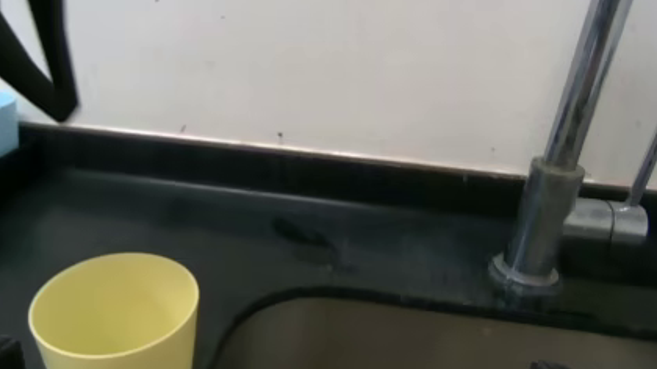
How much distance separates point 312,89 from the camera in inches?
19.09

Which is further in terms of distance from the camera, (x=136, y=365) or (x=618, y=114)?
(x=618, y=114)

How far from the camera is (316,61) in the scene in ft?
1.556

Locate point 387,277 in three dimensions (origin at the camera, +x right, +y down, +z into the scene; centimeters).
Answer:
(4.4, 7.3, 40.4)

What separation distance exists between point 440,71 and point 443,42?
2.4cm

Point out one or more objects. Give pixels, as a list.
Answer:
- yellow cup (114, 349)

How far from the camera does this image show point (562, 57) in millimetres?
462

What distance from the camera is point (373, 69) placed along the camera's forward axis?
47.5 cm

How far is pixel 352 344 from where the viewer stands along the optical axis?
38.8 cm

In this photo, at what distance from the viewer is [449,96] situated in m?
0.480

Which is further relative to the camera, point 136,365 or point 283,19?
point 283,19

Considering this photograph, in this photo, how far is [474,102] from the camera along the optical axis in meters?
0.481

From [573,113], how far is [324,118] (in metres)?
0.211

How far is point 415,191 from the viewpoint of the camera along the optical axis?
19.65 inches

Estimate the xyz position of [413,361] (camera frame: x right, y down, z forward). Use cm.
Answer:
(6.3, 13.3, 38.9)

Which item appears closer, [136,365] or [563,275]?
[136,365]

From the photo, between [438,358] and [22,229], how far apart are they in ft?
1.179

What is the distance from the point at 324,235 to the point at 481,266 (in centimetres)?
13.1
